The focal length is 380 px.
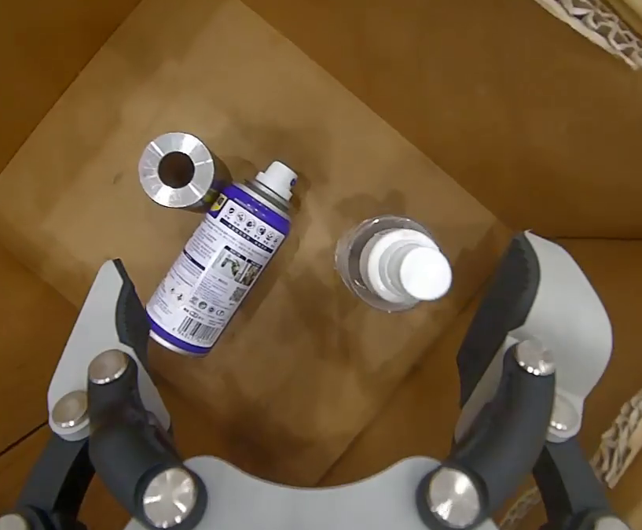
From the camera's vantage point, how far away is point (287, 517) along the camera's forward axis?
0.220 feet

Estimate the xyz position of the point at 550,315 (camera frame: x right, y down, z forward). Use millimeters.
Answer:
(46, 11, 77)

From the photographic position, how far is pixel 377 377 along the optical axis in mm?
260

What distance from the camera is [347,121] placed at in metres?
0.241

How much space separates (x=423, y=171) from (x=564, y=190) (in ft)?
0.305

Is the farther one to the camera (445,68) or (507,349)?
(445,68)

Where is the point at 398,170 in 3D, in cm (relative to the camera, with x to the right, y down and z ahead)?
(4.9, -5.9, 24.4)

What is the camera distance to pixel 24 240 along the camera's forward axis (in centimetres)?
24.7

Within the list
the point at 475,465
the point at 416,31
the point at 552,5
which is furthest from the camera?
the point at 416,31

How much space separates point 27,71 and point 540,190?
28.9 centimetres

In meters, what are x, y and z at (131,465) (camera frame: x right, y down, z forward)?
(-0.033, 0.035, 0.070)

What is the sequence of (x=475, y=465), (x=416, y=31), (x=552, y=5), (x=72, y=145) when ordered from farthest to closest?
(x=72, y=145), (x=416, y=31), (x=552, y=5), (x=475, y=465)

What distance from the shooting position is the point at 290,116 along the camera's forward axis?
24.1 cm

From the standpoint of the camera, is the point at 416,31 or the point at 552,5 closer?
the point at 552,5

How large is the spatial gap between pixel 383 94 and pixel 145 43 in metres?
0.161

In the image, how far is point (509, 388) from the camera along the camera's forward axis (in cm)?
6.9

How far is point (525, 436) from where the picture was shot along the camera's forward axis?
0.067m

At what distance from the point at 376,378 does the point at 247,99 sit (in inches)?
7.91

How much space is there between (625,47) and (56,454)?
6.44 inches

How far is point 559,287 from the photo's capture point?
7.9 centimetres

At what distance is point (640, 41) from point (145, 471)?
0.497 ft

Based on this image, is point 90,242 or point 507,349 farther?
point 90,242

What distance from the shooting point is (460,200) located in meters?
0.248
